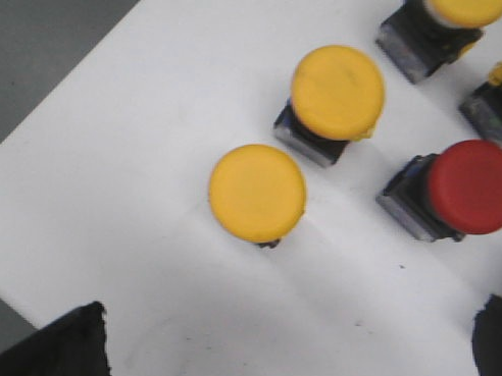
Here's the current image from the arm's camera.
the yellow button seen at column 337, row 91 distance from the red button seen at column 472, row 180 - 6.4 cm
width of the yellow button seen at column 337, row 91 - 3.7 cm
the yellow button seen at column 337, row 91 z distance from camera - 19.8 cm
